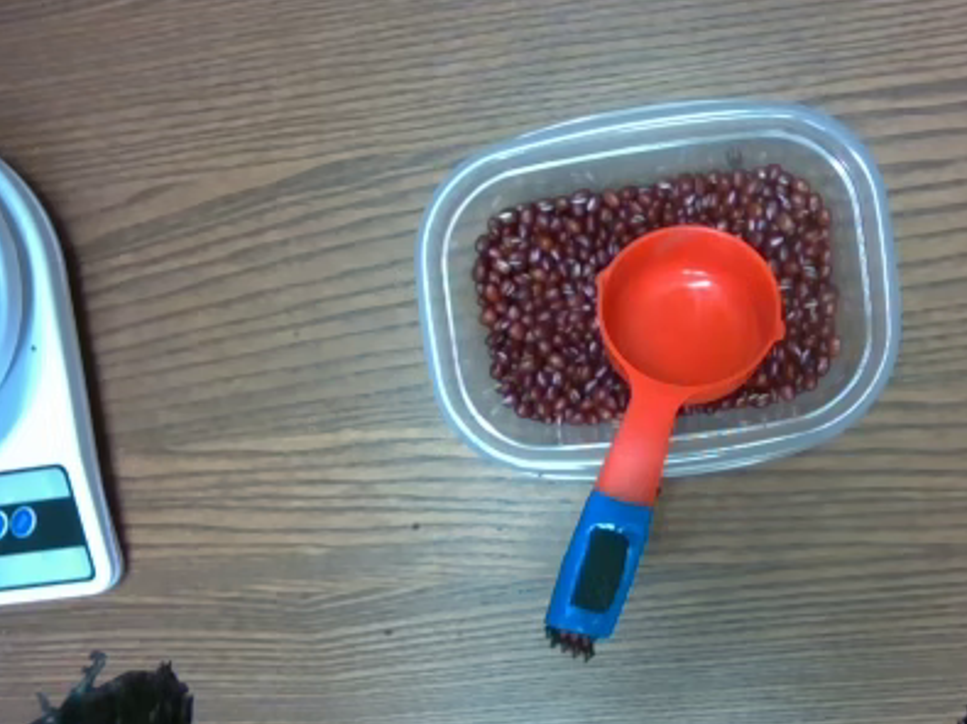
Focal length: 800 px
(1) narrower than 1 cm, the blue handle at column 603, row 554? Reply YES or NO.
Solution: NO
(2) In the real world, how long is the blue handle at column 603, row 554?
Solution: 4 cm
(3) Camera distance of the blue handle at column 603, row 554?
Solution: 26 cm
